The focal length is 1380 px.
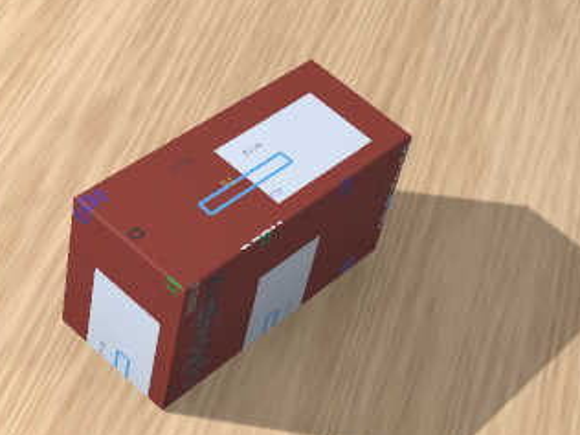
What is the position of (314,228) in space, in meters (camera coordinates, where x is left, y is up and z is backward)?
(-0.010, -0.004, -0.555)

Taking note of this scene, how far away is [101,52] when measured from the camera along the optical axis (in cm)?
68.5

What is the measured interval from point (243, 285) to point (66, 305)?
0.252ft

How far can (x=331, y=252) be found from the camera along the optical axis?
58.7 centimetres

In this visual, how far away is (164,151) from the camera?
543 millimetres

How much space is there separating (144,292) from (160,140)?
0.15m

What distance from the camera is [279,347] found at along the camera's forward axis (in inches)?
22.99

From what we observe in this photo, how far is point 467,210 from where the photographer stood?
2.151 ft

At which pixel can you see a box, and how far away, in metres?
[228,228], 0.522 metres

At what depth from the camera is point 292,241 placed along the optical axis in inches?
21.50

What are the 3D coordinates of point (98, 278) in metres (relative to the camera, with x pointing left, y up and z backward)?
(0.072, -0.023, -0.538)

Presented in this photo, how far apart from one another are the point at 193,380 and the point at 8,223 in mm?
112

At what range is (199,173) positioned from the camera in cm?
53.8

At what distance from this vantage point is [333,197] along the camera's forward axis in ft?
1.80
